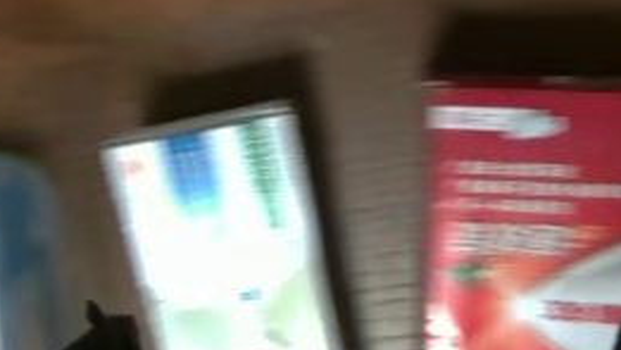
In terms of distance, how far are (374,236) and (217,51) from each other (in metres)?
0.073

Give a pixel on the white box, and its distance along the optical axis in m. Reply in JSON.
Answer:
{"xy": [236, 303], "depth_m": 0.223}

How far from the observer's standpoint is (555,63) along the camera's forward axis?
215 millimetres

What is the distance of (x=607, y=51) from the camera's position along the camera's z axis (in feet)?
0.694

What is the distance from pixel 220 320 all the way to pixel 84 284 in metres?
0.057

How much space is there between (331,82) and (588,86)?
0.242 feet

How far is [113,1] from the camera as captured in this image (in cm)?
23.2

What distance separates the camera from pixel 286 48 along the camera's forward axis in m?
0.227

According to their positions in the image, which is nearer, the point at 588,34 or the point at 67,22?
the point at 588,34

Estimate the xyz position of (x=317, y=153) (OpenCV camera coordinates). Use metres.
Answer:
(0.003, -0.007, 0.233)

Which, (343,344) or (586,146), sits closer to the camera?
(586,146)

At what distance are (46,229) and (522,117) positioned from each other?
0.154 metres

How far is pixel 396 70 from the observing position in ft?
0.731

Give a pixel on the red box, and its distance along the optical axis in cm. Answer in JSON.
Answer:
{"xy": [567, 236], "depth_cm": 19.6}

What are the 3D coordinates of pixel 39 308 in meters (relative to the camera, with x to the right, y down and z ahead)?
(-0.085, 0.041, 0.258)

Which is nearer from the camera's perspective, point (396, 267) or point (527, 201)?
point (527, 201)

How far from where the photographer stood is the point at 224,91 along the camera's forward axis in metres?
0.233

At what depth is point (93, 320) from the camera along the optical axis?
0.840 feet

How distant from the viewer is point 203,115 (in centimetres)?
23.6
